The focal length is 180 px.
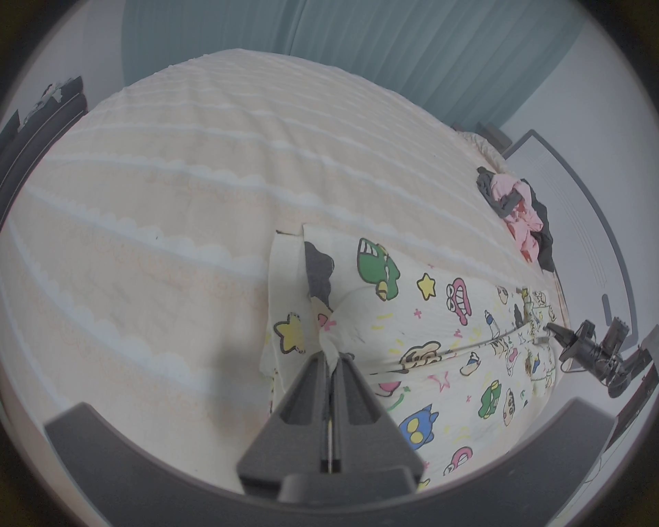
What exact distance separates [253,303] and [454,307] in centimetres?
18.4

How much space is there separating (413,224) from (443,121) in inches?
64.43

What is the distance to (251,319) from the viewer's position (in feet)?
0.33

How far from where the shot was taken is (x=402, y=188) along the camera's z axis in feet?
0.73

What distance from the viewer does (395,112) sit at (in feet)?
1.48

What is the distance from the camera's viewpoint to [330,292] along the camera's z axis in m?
0.12

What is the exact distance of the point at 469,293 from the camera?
0.565ft

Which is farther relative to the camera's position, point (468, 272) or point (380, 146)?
point (380, 146)

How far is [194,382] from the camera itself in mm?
74

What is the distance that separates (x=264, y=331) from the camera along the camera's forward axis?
10.0 cm

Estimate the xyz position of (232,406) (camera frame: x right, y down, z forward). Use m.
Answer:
(-0.054, 0.080, 0.075)

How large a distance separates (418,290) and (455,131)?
4.045ft

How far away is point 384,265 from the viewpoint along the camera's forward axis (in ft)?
0.48

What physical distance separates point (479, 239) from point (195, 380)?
400 millimetres

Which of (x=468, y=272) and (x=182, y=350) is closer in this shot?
(x=182, y=350)

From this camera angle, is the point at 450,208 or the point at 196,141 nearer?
the point at 196,141

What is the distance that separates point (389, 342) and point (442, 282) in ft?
0.30

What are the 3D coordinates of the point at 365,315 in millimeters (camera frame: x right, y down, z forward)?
(26, 37, 122)

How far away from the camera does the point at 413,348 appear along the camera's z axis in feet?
0.41

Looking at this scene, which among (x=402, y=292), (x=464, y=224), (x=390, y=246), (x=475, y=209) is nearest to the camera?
(x=402, y=292)

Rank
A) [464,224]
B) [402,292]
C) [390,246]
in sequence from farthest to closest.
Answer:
[464,224], [390,246], [402,292]

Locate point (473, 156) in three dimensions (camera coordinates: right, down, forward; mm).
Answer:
(685, -508, 617)

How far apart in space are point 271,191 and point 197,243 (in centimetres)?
7.5
